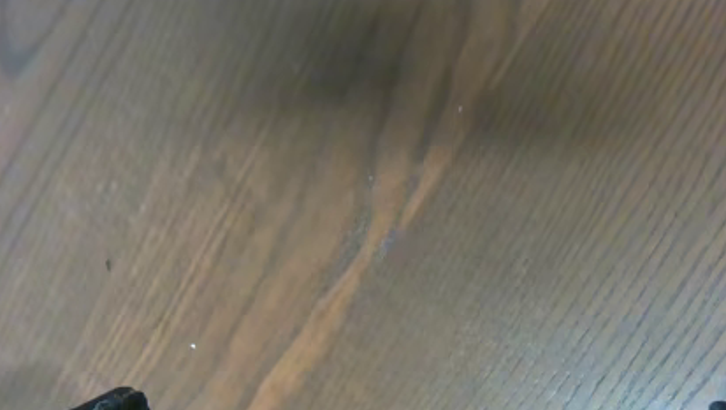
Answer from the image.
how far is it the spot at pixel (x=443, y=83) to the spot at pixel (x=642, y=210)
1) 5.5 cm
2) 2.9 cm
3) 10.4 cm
3)
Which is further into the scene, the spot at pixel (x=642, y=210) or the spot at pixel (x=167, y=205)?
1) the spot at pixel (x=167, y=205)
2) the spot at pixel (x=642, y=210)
1)
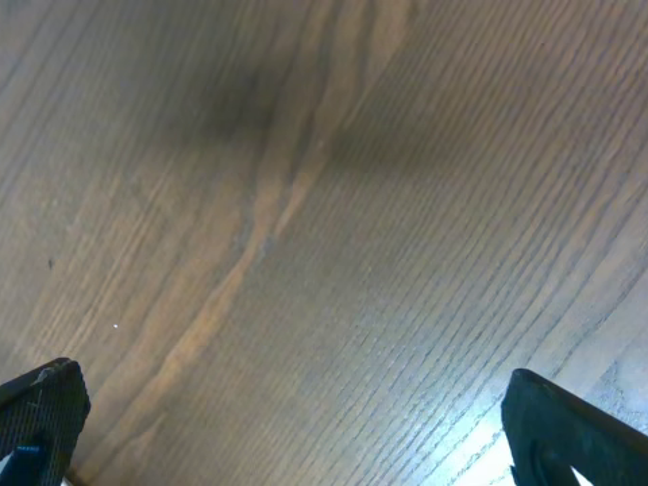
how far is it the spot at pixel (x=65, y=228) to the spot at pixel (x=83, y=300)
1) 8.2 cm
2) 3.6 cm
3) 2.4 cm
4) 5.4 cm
4)
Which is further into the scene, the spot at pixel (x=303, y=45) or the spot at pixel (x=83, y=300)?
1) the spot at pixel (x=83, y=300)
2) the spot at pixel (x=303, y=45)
1)
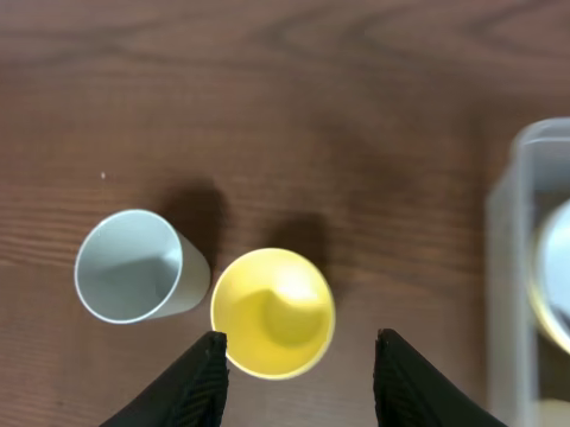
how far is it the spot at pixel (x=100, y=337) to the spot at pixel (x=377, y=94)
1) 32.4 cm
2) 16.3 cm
1)
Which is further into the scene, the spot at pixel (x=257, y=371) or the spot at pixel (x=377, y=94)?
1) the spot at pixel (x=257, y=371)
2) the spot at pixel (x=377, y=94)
2)
